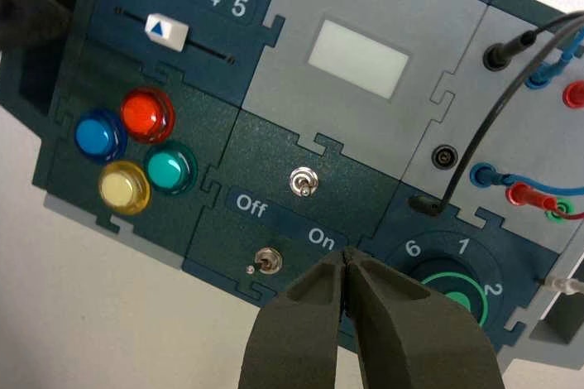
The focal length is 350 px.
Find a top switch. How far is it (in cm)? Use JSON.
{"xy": [303, 181], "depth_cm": 20.4}
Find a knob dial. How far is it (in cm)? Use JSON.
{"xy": [458, 285], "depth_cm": 18.7}
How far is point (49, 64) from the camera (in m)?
0.21
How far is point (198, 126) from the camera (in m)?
0.20
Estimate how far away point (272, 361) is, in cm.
7.0
